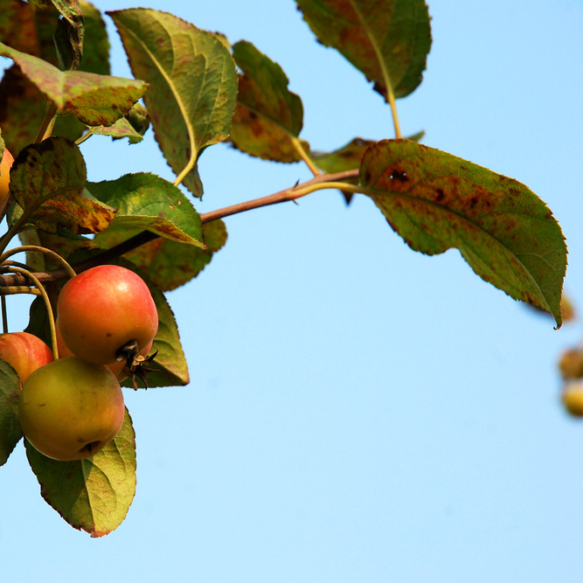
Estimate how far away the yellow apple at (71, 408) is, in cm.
163.1
